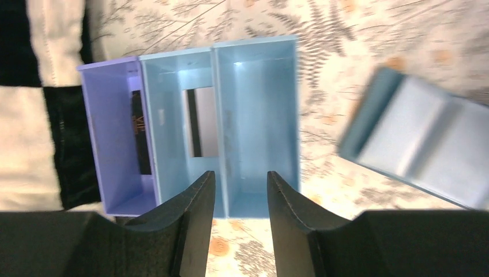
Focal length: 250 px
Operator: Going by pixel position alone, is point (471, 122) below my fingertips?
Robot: no
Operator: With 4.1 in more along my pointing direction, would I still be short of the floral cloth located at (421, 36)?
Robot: yes
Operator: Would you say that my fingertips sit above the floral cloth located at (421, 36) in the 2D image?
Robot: no
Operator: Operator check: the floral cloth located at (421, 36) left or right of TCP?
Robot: right
